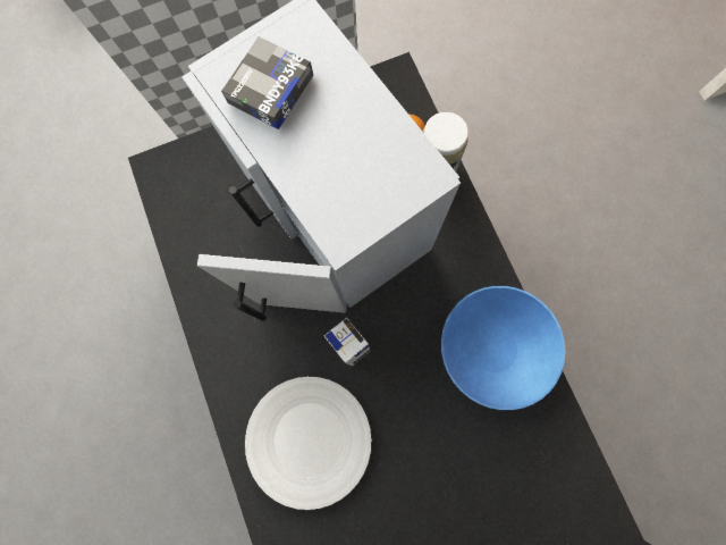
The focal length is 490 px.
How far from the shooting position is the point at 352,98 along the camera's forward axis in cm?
60.3

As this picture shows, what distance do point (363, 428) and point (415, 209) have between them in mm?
407

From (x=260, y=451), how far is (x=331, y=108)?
1.808 feet

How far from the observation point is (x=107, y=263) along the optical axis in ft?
5.229

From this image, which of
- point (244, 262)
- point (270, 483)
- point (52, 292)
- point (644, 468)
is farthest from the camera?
point (52, 292)

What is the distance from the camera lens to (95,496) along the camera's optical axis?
144.7 centimetres

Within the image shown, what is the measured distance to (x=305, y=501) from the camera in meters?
0.783

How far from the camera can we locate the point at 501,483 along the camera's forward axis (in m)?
0.799

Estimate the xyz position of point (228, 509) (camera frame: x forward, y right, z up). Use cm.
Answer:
(143.0, -39.2, -69.0)

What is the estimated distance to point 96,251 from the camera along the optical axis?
1.603 metres

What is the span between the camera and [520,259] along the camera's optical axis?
1.561 m

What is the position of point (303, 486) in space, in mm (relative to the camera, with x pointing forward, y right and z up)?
(797, -97, -348)

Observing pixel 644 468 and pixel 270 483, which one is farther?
pixel 644 468

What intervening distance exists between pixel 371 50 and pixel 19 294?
4.690ft

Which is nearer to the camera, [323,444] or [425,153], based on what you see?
[425,153]

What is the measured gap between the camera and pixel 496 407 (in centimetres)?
76.0

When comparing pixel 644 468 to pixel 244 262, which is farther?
pixel 644 468

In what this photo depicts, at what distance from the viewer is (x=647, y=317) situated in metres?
1.513

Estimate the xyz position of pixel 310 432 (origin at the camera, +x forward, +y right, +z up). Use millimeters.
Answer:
(819, -88, -266)

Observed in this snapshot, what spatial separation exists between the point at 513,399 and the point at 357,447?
0.264 meters

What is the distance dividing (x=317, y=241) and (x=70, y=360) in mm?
1330

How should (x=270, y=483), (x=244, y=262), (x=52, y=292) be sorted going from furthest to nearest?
(x=52, y=292) → (x=270, y=483) → (x=244, y=262)

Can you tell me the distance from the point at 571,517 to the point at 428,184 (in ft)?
1.954
